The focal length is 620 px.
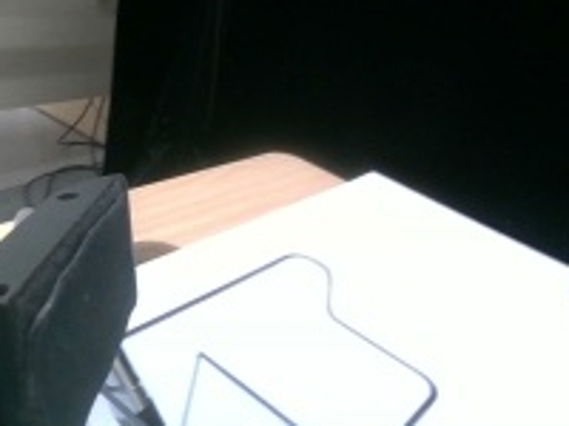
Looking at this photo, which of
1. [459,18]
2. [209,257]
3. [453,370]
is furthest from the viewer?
[459,18]

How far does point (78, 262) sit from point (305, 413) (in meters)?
0.144

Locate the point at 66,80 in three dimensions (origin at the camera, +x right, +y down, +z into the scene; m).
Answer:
(-0.592, -0.361, 1.670)

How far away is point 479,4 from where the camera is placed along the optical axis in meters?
1.103

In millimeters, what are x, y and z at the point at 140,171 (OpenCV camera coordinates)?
(-344, -101, 1486)

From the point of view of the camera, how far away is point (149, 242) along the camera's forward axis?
41.7 cm

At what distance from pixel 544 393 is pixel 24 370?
33.5 cm

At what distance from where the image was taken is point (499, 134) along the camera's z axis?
114.2cm

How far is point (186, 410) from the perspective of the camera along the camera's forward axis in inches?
7.11

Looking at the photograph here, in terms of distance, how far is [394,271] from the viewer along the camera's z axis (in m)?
0.416

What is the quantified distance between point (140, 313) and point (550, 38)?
0.973 metres

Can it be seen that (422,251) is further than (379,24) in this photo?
No

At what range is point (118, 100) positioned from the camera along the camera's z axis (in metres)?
1.360

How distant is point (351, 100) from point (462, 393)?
3.426ft

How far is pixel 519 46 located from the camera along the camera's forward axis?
1.080 m

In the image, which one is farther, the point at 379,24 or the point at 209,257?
the point at 379,24

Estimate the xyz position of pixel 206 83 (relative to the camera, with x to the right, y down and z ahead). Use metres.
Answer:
(-0.175, -0.292, 1.379)

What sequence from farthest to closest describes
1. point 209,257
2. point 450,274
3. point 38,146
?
point 38,146
point 450,274
point 209,257

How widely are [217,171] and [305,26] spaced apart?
2.901 feet

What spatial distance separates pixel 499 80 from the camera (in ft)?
3.664

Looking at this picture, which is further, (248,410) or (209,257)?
(209,257)

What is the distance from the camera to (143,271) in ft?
1.139

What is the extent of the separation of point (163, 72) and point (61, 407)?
1370 millimetres
